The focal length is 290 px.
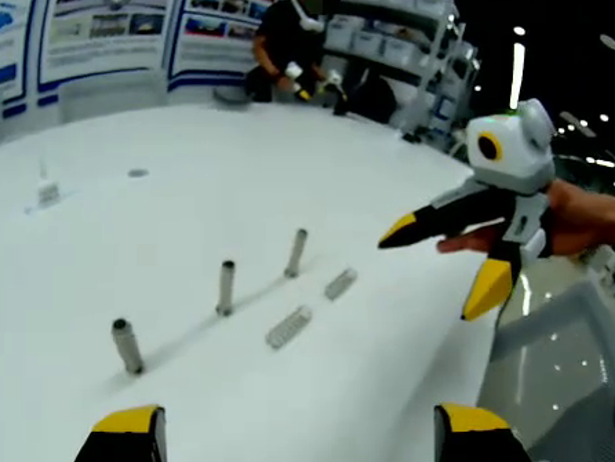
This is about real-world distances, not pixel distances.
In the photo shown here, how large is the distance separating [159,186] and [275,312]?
296mm

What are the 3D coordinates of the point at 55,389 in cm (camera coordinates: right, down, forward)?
(-19.5, 11.3, 13.6)

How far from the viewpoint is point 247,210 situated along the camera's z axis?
0.420m

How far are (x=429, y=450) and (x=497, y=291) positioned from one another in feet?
0.479

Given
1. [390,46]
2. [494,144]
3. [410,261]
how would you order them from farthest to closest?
[390,46]
[410,261]
[494,144]

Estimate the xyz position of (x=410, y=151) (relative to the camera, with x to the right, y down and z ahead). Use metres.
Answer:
(0.454, -0.366, 1.218)

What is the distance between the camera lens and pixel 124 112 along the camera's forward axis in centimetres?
82.4

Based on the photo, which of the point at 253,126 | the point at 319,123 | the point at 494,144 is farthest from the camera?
the point at 319,123

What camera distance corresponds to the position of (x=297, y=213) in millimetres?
448

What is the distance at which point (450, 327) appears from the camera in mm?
315

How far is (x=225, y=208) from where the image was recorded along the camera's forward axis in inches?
16.13

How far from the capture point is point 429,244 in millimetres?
484

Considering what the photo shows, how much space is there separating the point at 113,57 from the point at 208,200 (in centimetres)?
190.1

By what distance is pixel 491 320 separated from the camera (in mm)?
347

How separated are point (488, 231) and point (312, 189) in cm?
34.5

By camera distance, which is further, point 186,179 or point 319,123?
point 319,123

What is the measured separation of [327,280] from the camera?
33.2cm

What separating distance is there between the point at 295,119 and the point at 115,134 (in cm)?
69.8

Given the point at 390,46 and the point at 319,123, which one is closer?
the point at 319,123

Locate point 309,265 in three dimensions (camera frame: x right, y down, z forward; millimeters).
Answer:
(3, 41, 348)

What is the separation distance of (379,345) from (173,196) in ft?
1.149

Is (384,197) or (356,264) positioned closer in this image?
(356,264)

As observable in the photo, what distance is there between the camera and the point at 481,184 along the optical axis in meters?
0.245
